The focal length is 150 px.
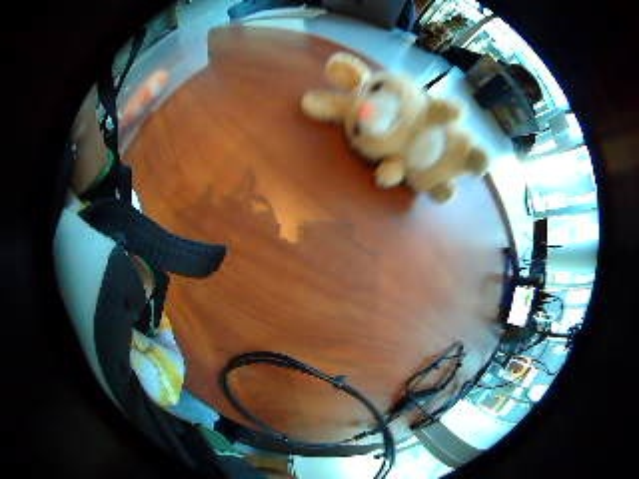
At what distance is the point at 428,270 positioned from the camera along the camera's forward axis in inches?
5.94

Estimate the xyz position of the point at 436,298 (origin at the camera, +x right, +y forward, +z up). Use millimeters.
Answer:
(143, 153, -87)

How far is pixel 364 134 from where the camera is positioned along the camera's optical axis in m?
0.101

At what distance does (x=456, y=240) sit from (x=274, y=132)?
25.5 centimetres

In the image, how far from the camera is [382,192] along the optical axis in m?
0.143

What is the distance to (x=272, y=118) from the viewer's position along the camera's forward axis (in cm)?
12.6

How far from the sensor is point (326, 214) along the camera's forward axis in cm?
13.2

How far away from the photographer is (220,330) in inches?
4.38

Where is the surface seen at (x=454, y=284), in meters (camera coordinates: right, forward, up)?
(0.181, 0.160, -0.075)

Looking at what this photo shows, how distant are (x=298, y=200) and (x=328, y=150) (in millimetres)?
58

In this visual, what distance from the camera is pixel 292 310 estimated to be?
0.124 m

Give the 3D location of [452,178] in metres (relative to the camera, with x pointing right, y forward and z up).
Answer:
(0.112, 0.101, 0.046)

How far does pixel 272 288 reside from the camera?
12.2 centimetres

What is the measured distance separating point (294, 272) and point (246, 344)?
0.305ft

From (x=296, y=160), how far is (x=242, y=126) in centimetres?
7.1

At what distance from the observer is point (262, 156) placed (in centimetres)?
12.4

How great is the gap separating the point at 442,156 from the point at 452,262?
0.145m

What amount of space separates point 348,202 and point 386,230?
47 millimetres
